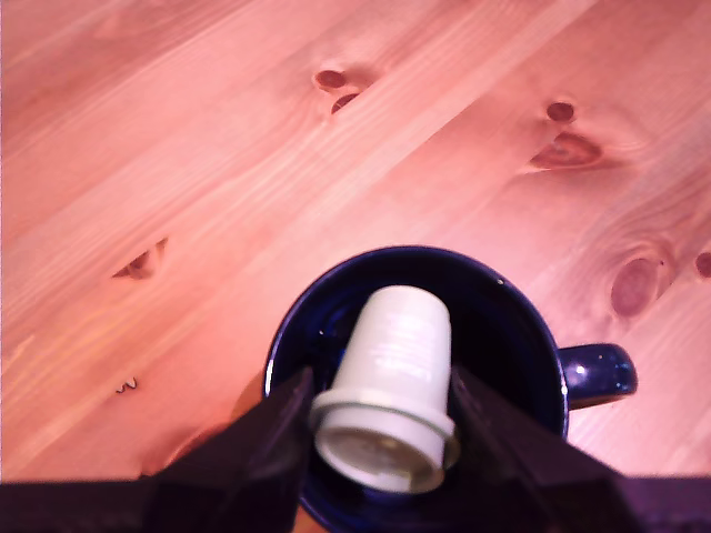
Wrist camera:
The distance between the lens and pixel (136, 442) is 0.218 m.
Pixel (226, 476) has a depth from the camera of 0.082 m.
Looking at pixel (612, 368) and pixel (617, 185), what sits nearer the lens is pixel (612, 368).
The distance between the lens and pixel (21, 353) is 0.230 m.
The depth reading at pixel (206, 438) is 0.220 m.
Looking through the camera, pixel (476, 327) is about 0.167 m away.
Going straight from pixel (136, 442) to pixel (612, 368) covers 0.189 m.
